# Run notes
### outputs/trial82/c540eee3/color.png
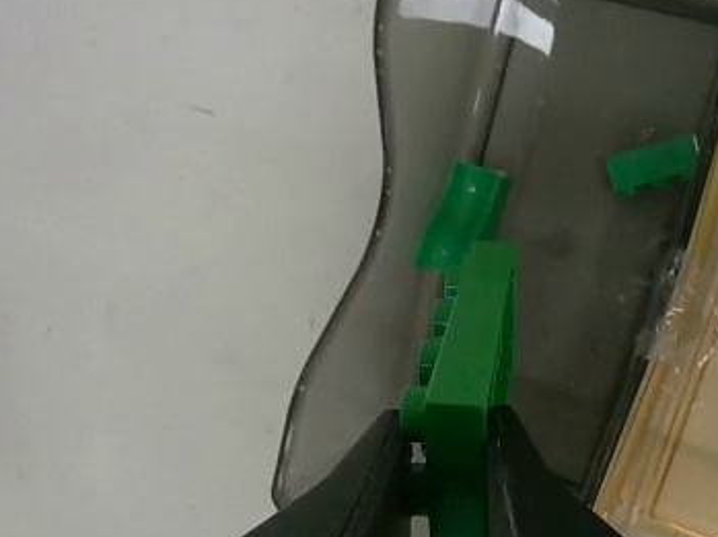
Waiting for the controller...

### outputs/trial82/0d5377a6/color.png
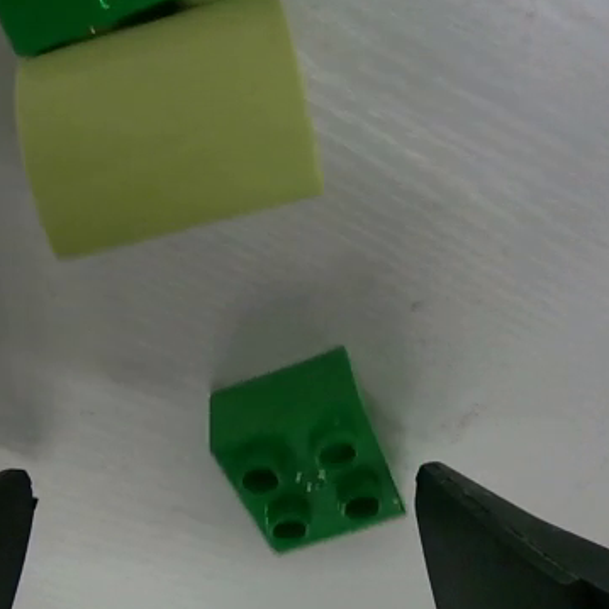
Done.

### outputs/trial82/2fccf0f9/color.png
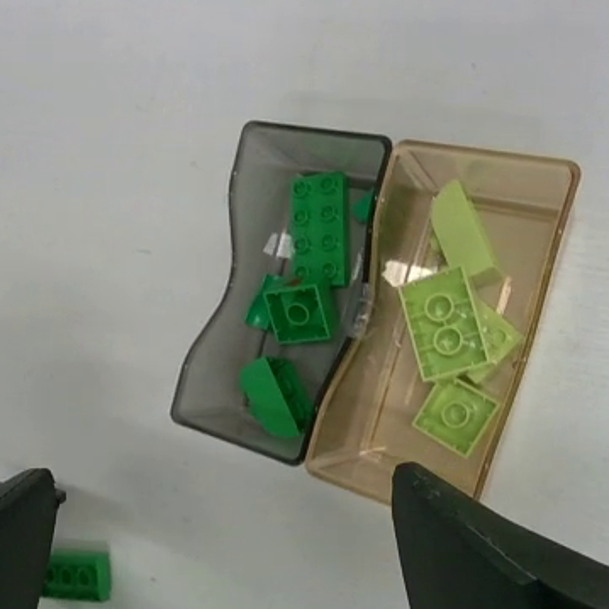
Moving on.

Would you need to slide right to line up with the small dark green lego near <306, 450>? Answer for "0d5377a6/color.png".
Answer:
Yes.
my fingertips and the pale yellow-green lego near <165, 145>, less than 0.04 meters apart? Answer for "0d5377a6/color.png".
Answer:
No.
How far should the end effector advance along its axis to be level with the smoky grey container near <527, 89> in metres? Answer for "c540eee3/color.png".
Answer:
0.121 meters.
